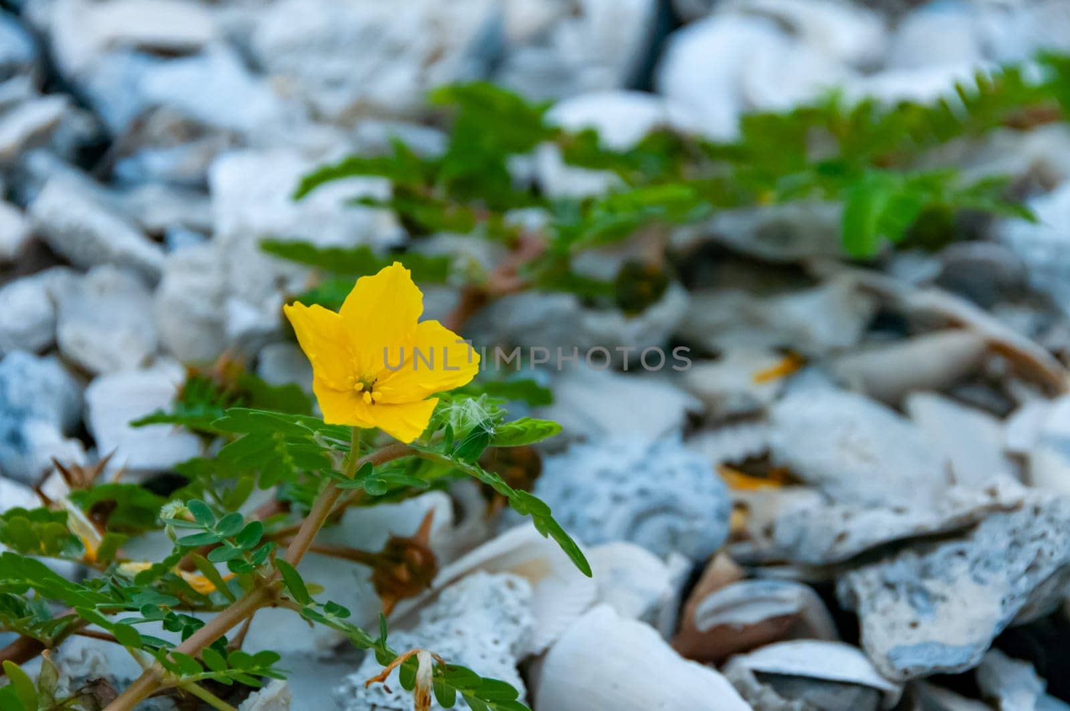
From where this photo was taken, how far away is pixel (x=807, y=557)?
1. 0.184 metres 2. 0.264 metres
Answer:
2
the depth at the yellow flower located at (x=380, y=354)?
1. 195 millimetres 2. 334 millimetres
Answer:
1
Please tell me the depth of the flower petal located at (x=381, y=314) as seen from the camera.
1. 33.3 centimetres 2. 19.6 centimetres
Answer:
2
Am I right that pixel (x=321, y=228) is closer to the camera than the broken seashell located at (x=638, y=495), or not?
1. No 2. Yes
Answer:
1
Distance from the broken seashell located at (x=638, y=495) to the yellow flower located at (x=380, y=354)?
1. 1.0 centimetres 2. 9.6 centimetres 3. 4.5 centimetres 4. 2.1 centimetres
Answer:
2
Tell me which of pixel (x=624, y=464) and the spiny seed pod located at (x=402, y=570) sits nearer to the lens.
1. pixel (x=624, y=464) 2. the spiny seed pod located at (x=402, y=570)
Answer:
2
